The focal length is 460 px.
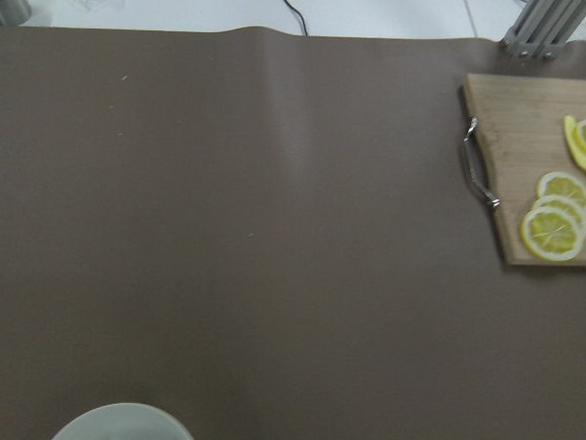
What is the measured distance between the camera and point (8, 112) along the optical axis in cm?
48.8

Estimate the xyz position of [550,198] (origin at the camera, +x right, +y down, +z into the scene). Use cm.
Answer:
(26.2, -2.1, 46.2)

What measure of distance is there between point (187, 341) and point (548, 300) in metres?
0.344

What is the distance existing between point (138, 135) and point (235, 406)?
292 mm

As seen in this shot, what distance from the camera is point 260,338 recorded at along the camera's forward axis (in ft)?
1.330

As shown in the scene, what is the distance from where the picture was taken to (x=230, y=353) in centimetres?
39.8

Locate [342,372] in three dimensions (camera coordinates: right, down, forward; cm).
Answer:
(4.3, 13.4, 39.8)

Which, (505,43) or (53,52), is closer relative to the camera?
(53,52)

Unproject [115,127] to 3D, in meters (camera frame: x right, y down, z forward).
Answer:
(-0.189, -0.099, 0.490)

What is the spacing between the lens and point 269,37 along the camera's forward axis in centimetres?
56.4

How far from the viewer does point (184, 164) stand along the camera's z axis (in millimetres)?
477

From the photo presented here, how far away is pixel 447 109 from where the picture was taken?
1.758 ft

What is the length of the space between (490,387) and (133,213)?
1.209 ft

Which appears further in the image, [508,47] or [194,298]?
[508,47]

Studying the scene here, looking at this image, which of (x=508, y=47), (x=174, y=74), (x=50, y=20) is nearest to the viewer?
(x=174, y=74)

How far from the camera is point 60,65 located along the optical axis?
521mm

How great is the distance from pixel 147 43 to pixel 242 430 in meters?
0.439

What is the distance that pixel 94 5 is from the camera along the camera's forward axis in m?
0.711

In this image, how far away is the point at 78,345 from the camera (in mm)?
392

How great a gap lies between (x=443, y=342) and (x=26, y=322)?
0.370 meters

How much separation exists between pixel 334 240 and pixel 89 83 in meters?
0.323

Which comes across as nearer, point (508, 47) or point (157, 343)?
point (157, 343)

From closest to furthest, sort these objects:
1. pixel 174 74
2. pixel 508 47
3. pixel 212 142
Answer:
pixel 212 142 < pixel 174 74 < pixel 508 47
